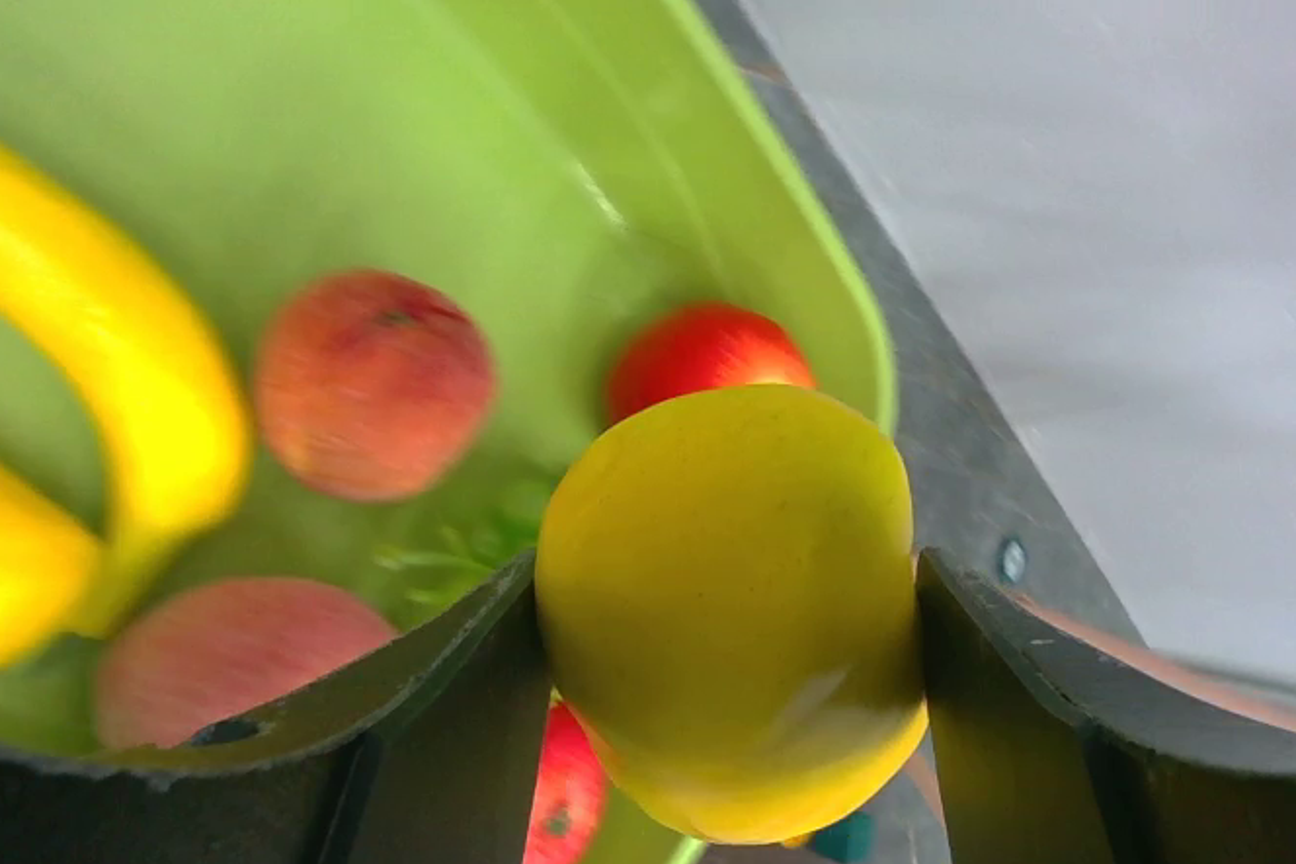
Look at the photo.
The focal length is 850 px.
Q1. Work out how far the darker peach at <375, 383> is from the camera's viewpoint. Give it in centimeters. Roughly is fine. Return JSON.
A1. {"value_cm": 22}

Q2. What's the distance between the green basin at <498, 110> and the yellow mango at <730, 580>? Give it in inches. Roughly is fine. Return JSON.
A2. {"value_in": 10}

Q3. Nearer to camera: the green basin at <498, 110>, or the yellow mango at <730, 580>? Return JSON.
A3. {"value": "yellow mango"}

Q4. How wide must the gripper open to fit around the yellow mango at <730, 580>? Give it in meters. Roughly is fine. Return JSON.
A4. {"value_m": 0.06}

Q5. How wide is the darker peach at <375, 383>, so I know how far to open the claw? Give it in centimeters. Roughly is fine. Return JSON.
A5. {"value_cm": 6}

